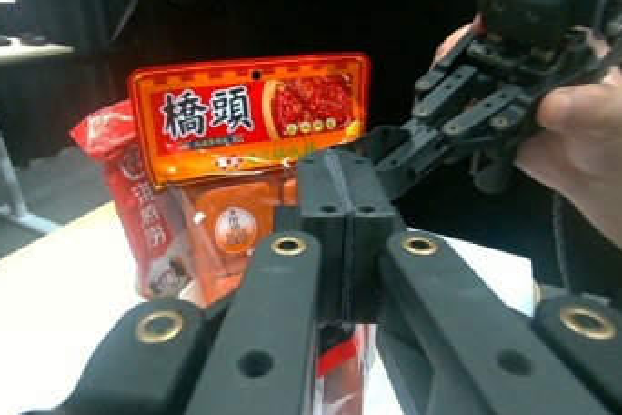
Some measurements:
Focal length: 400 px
How long is the small red packet near (233,115), measured along its longest visible side? Roughly is fine. About 0.18 meters.
Tell me how wide the small red packet near (233,115) is. Roughly is fine. Something like 0.08 meters.
In this picture, how far from the camera is the small red packet near (233,115)? Roughly is fine. The small red packet near (233,115) sits about 0.30 meters away.
